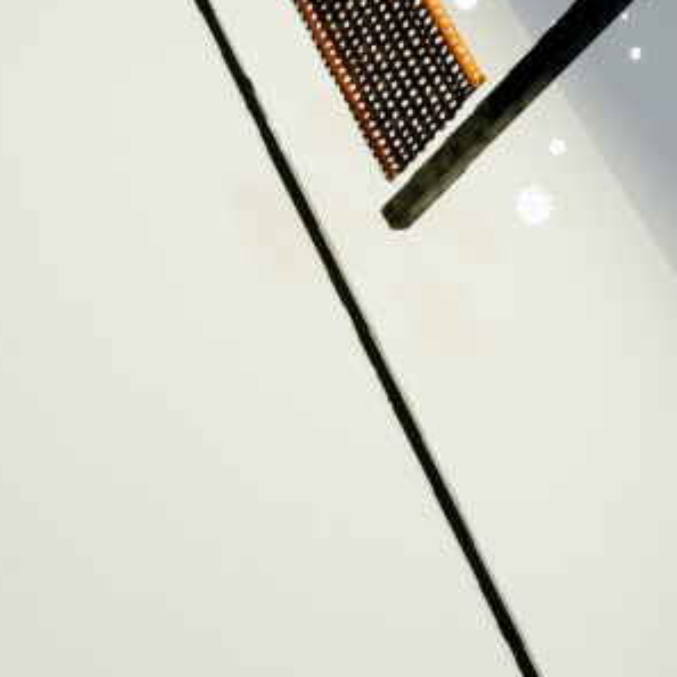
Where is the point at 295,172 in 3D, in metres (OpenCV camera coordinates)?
(-0.26, -1.18, 5.42)

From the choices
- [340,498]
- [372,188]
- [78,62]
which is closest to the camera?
[340,498]

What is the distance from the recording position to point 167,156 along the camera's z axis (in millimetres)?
4771

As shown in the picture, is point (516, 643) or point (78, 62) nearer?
point (516, 643)

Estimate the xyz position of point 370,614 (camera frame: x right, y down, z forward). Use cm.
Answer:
(19, 144, 373)

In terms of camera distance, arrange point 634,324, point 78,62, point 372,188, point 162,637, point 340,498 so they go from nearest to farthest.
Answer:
1. point 162,637
2. point 340,498
3. point 78,62
4. point 372,188
5. point 634,324

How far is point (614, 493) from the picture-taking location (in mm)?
5272

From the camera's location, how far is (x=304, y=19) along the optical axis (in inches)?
248

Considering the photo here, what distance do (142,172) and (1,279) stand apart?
1.19m

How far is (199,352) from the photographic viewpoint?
4.08m

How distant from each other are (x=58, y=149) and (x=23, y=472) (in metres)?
1.90

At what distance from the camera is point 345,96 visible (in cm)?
602

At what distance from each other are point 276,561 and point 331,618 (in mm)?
393

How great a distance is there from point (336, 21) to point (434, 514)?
4057 millimetres

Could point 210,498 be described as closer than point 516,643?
Yes

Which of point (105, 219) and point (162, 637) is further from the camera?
point (105, 219)

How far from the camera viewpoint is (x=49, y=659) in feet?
9.51

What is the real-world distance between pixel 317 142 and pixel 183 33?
1186mm

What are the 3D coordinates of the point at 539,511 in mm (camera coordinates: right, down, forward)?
(1353, 1162, 4657)

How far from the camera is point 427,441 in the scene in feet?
15.3

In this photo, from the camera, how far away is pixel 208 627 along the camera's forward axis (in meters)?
3.27

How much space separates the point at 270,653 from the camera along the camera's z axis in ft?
11.0

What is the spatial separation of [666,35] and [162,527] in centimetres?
1834
